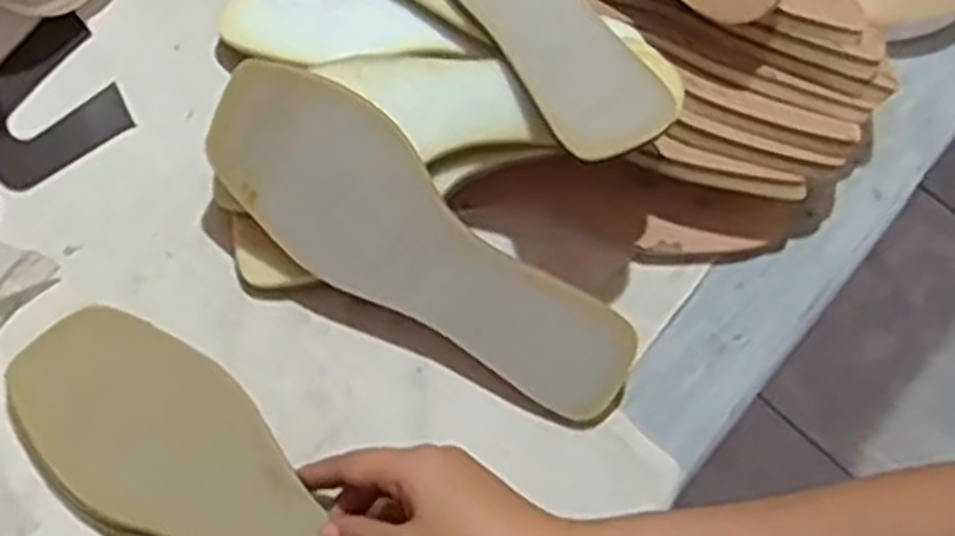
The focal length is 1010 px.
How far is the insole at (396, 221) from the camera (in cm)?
51.9
